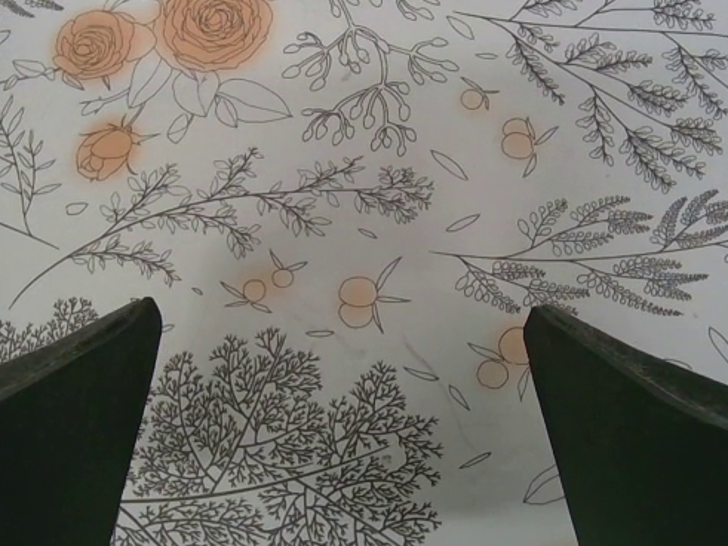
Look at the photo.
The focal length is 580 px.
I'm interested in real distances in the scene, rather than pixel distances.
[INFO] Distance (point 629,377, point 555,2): 0.139 m
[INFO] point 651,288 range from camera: 0.168 m
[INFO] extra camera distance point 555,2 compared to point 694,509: 0.106 m
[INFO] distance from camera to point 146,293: 0.172 m
